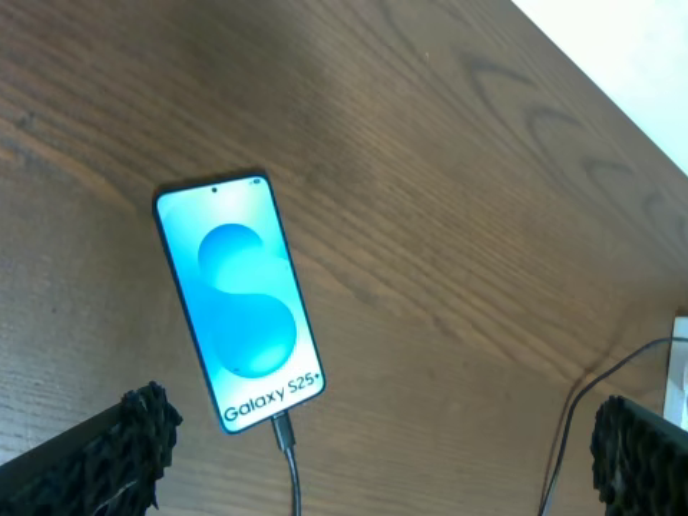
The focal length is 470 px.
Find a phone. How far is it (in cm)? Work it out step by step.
Location: (218, 221)
Opposite edges: (207, 181), (273, 414)
Span in the image = √((273 − 207)² + (414 − 181)²) = 242 px
True span ≈ 15.8 cm
Distance from the camera = focal length × true span ÷ span in the image = 470 × 15.8 ÷ 242 = 30.7 cm
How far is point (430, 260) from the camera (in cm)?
40.2
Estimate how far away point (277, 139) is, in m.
0.331
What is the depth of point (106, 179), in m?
0.270
